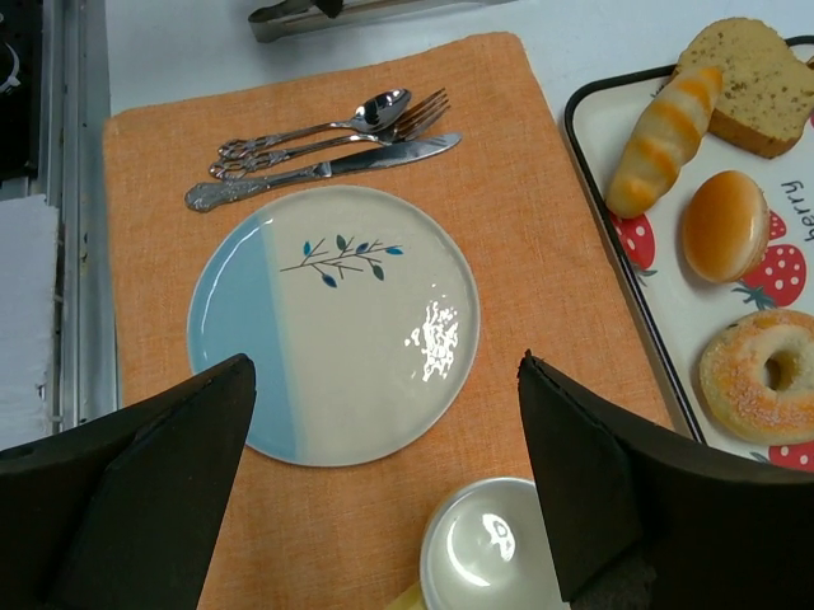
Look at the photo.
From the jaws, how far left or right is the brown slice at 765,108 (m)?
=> I need to move sideways to line up with the brown slice at 765,108, and the move is 0.287 m right.
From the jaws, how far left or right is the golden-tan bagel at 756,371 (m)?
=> I need to move sideways to line up with the golden-tan bagel at 756,371, and the move is 0.230 m right.
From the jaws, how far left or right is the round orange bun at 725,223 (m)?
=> I need to move sideways to line up with the round orange bun at 725,223, and the move is 0.227 m right.
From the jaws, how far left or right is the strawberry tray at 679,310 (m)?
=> I need to move sideways to line up with the strawberry tray at 679,310, and the move is 0.207 m right.
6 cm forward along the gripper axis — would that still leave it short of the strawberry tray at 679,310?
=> yes
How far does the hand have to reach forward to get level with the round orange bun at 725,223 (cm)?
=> Along the tool axis, the round orange bun at 725,223 sits beyond the tool tip by 18.5 cm.
